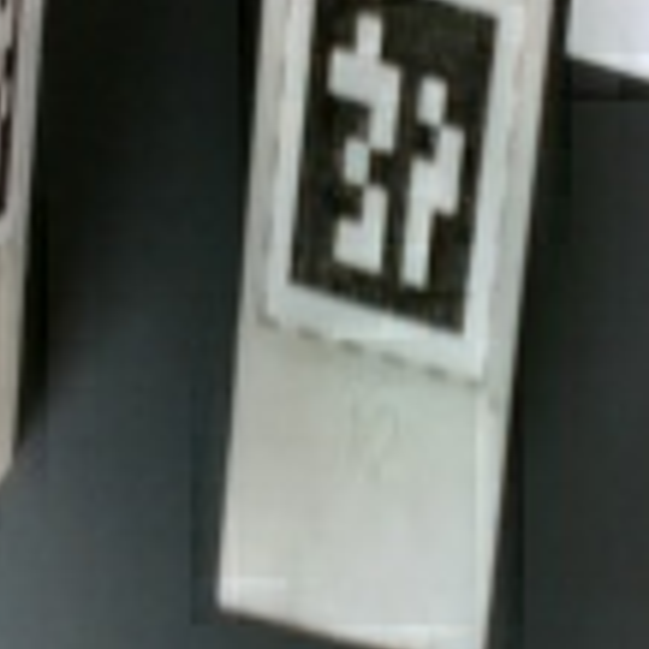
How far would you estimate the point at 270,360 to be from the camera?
0.11 meters

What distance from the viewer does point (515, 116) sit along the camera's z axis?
0.10 meters

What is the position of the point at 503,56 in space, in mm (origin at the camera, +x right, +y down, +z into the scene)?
(19, -16, 101)

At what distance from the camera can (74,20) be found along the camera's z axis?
133 mm

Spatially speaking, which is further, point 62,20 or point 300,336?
point 62,20

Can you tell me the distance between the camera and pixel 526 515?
13.7 cm

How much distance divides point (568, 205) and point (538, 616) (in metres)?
0.04

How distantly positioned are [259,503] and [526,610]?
50mm

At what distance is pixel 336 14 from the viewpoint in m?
0.10

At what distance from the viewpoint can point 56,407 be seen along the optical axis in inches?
5.45

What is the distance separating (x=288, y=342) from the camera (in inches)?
4.15

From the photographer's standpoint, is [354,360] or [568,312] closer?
[354,360]

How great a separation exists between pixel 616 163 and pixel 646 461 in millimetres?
25

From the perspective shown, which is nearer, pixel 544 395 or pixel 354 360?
pixel 354 360

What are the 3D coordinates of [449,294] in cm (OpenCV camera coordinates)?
(1.4, -0.2, 10.4)

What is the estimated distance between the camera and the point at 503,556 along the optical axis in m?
0.14

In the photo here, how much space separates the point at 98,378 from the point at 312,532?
44mm

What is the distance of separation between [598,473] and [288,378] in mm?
54

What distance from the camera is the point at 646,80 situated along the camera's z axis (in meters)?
0.13

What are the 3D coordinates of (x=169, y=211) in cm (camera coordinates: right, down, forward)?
(-2.2, -0.9, 13.5)

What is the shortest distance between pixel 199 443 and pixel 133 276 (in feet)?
0.05
